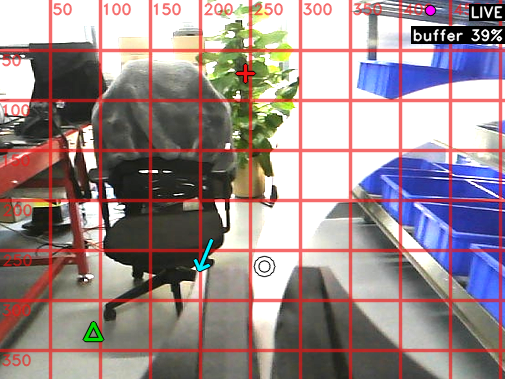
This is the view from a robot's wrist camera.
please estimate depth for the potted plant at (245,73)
2.99 metres
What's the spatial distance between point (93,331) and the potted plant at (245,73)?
1.82 metres
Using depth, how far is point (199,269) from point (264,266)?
0.02 metres
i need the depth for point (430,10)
2.18 metres
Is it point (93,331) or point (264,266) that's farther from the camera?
point (93,331)
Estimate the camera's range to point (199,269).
0.11 metres
